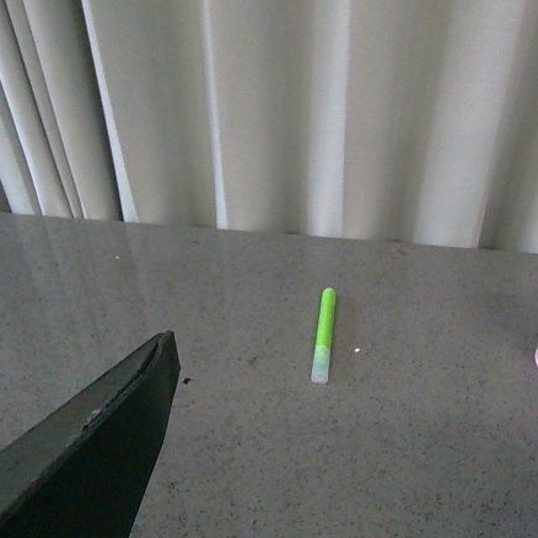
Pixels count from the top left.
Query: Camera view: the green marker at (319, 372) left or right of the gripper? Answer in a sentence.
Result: Relative to the end effector, the green marker at (319, 372) falls on the left.
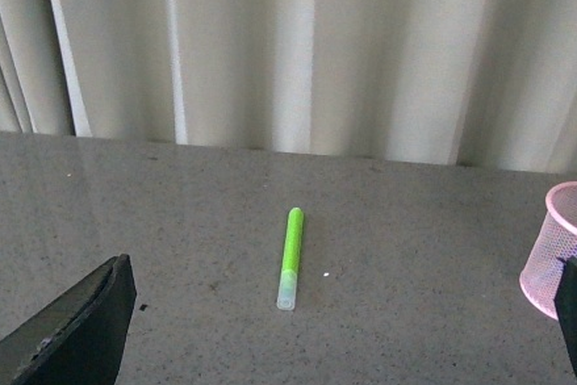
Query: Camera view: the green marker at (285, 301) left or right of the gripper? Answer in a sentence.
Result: Relative to the end effector, the green marker at (285, 301) falls on the left.
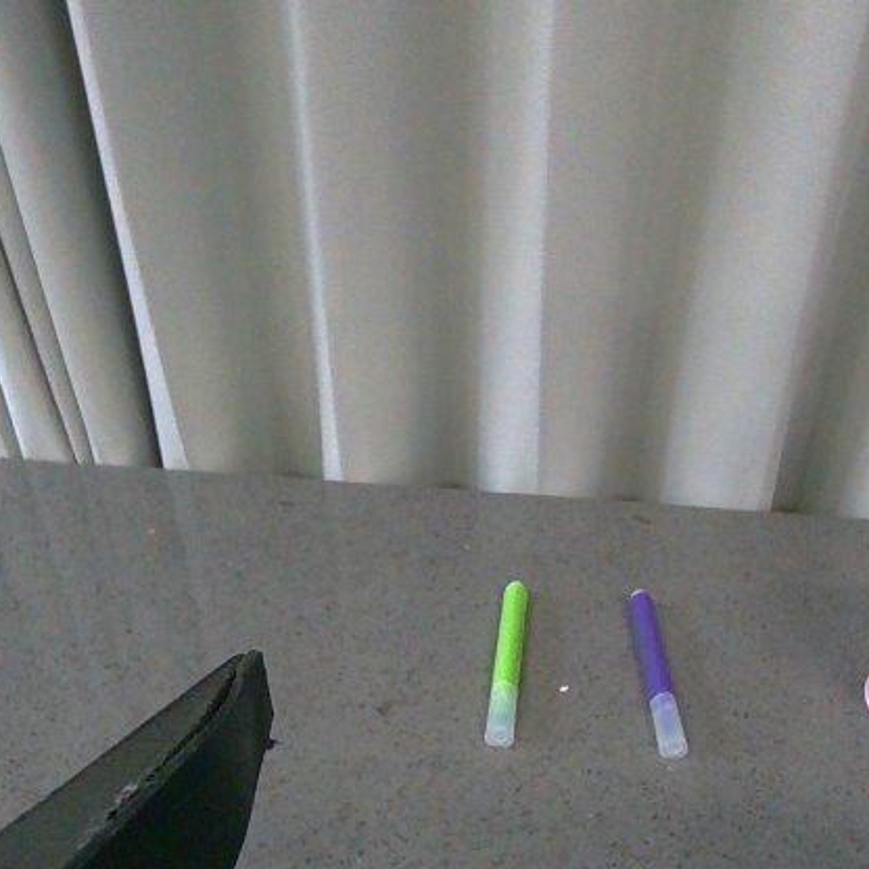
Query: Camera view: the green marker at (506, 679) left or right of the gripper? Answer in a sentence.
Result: Relative to the end effector, the green marker at (506, 679) falls on the left.
